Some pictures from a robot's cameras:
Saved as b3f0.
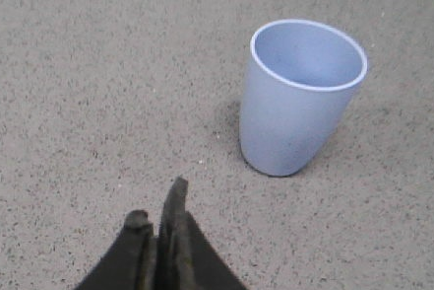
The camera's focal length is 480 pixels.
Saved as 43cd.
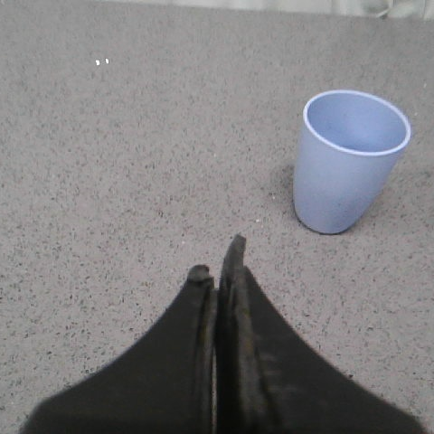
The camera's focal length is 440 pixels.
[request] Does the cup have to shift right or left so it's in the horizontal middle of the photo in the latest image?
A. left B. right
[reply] A
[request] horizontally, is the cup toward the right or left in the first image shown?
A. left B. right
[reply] B
